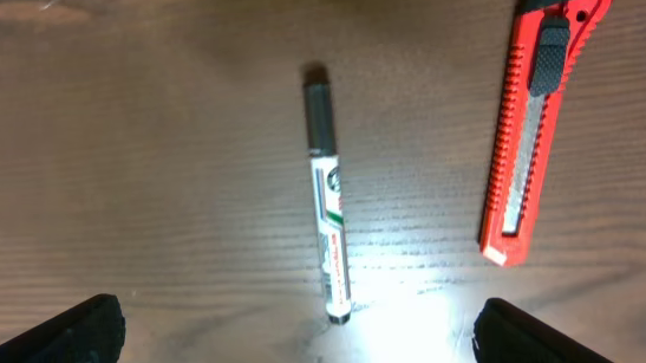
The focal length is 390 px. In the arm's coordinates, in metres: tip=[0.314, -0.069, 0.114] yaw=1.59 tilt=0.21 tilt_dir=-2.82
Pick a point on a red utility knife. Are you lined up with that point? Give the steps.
Red utility knife: at (562, 10)
Where the gripper would land: (309, 186)
Offset right in the picture ≈ 0.115 m
Offset up in the picture ≈ 0.091 m
Picture right, in the arm's axes = (cos(yaw), sin(yaw)) = (cos(1.59), sin(1.59)) = (-0.019, 1.000)
Picture up, in the arm's axes = (-sin(yaw), cos(yaw)) = (-1.000, -0.019)
Move = offset right · picture right + offset up · picture up = 0.115 · (-0.019, 1.000) + 0.091 · (-1.000, -0.019) = (-0.093, 0.113) m
New position = tip + move = (0.314, -0.069) + (-0.093, 0.113) = (0.221, 0.044) m
Length of the move = √((-0.093)² + 0.113²) = 0.146 m
Lined up (within 0.02 m)? 0.146 ≥ 0.02, so no
